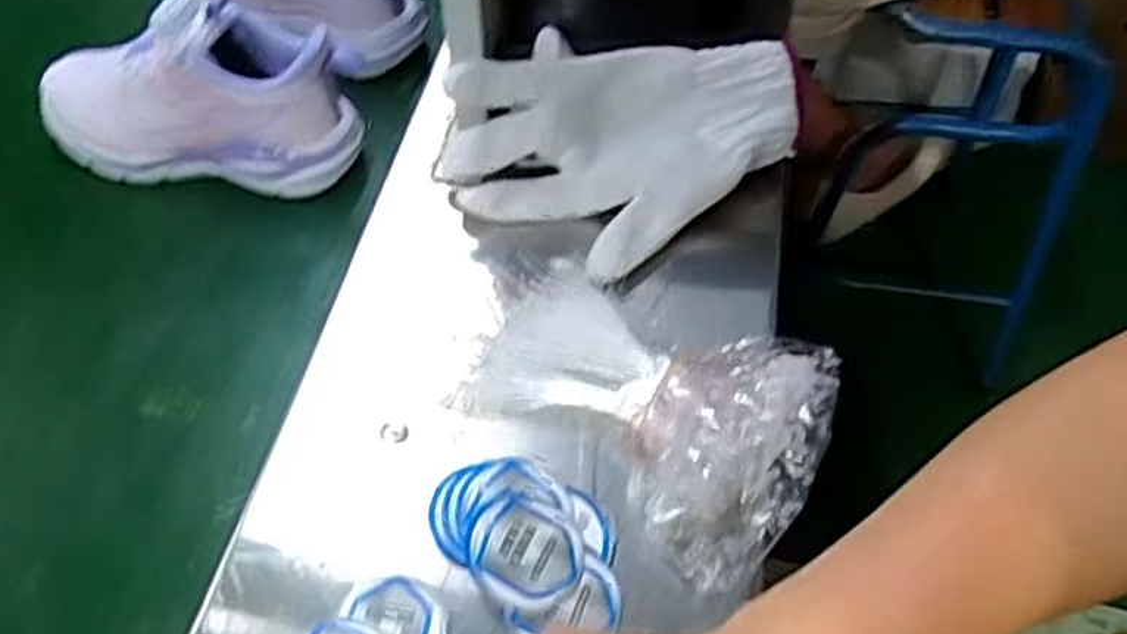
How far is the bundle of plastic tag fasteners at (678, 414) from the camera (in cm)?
44.7
